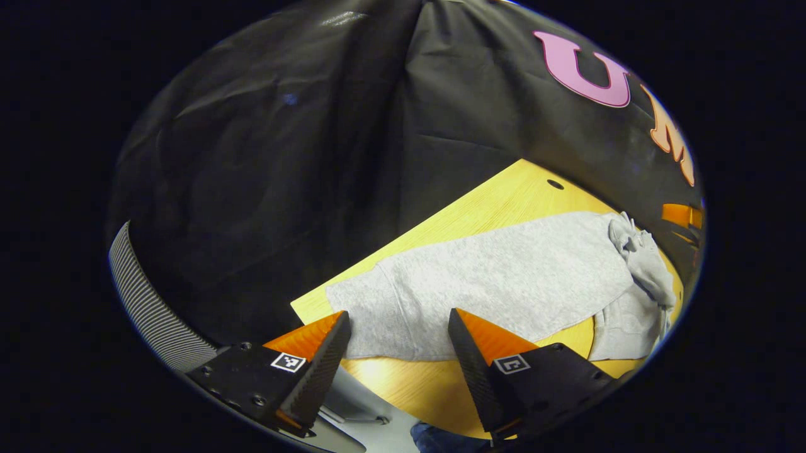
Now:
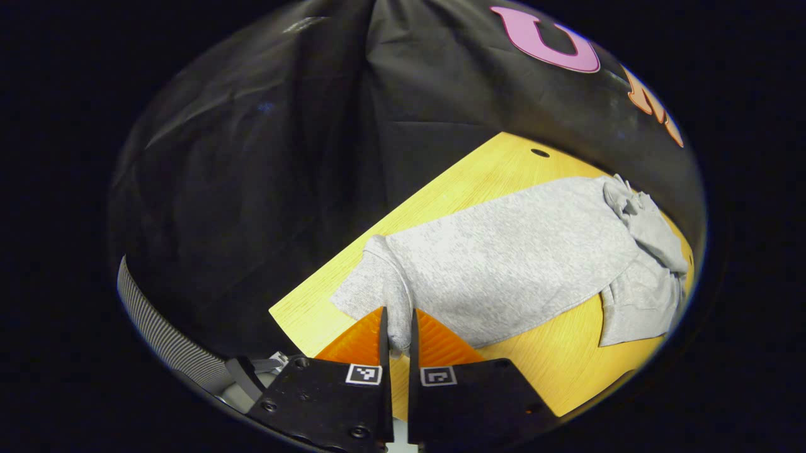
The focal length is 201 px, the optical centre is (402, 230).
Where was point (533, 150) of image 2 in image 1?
[549, 180]
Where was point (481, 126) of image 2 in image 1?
[502, 151]
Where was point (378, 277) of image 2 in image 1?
[408, 284]
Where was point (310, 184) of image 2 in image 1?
[332, 184]
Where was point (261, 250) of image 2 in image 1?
[273, 242]
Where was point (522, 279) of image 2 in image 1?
[529, 298]
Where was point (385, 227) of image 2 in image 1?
[412, 239]
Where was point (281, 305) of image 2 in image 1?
[304, 300]
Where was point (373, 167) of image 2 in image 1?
[393, 176]
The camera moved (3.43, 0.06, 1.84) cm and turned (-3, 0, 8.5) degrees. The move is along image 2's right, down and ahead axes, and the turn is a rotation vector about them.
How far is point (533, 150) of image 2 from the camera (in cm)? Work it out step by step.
In image 1: (549, 180)
Lens distortion: too large to triangulate
Depth by eye ≈ 40.7 cm
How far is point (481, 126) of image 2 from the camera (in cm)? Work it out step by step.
In image 1: (502, 151)
Lens distortion: too large to triangulate
Depth by eye ≈ 51.7 cm
